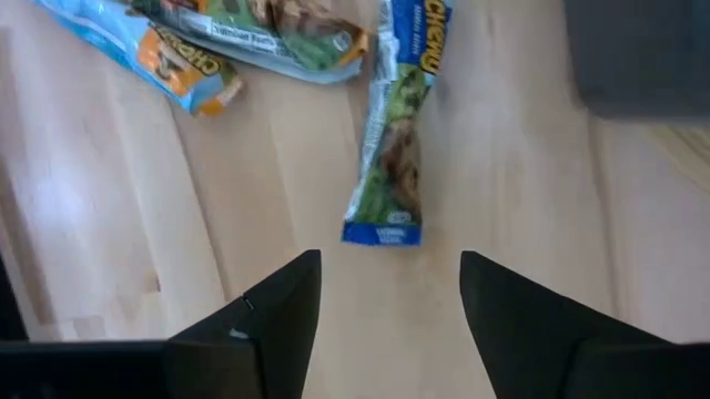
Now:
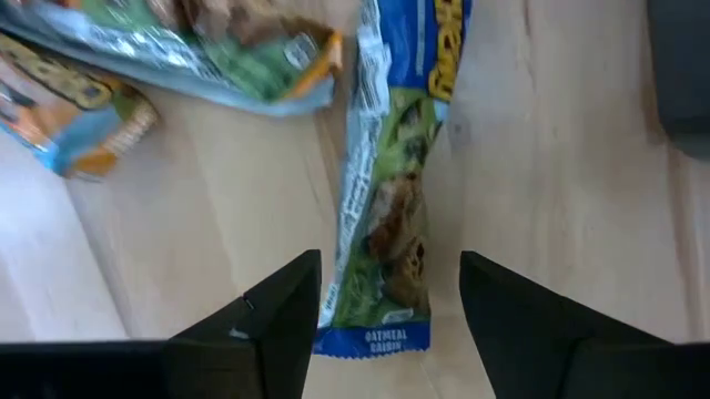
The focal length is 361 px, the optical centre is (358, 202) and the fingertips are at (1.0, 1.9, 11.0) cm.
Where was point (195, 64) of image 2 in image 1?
[274, 47]
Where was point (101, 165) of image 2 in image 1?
[213, 111]
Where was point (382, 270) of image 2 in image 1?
[389, 182]
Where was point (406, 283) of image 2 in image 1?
[405, 192]
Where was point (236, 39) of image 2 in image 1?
[303, 32]
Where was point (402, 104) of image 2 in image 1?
[404, 74]
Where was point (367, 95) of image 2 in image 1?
[383, 70]
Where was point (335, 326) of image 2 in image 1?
[356, 222]
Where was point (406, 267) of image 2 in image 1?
[405, 180]
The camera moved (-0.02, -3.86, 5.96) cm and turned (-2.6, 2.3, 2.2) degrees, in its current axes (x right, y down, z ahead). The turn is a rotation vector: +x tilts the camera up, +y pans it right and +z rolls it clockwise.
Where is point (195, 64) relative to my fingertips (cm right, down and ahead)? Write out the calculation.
Same point in image 1: (274, 47)
Lens distortion: small
With the camera's turn undone = (274, 47) rotated by (2.6, -2.3, -2.2) degrees = (250, 29)
Disparity in x = 250 - 195 = 55 px
Pixels from centre = 250 - 358 = -108 px
Depth = (focal length * move right - pixels from centre * move ahead) / disparity = (361 * (-0.02) - (-108) * 5.96) / 55 = (-7.22 - (-643.68)) / 55 = 636.46 / 55 = 11.6 cm
Right of the camera = (x - centre x) * depth / focal length = (195 - 358) * 11.6 / 361 = -5.2 cm
Down from the camera = (y - centre y) * depth / focal length = (64 - 202) * 11.6 / 361 = -4.4 cm
Offset = (right, down, depth) - fingertips = (-5.2, -4.4, 11.6) - (1.0, 1.9, 11.0) = (-6.2, -6.3, 0.6) cm
Between the fingers? no
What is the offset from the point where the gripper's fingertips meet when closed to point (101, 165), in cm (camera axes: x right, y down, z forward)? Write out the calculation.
Same point in image 1: (213, 111)
Lens distortion: small
With the camera's turn undone = (213, 111) rotated by (2.6, -2.3, -2.2) degrees = (190, 98)
Disparity in x = 190 - 101 = 89 px
Pixels from centre = 190 - 358 = -168 px
Depth = (focal length * move right - pixels from centre * move ahead) / disparity = (361 * (-0.02) - (-168) * 5.96) / 89 = (-7.22 - (-1001.28)) / 89 = 994.06 / 89 = 11.2 cm
Right of the camera = (x - centre x) * depth / focal length = (101 - 358) * 11.2 / 361 = -8.0 cm
Down from the camera = (y - centre y) * depth / focal length = (165 - 202) * 11.2 / 361 = -1.1 cm
Offset = (right, down, depth) - fingertips = (-8.0, -1.1, 11.2) - (1.0, 1.9, 11.0) = (-9.0, -3.0, 0.2) cm
Between the fingers? no
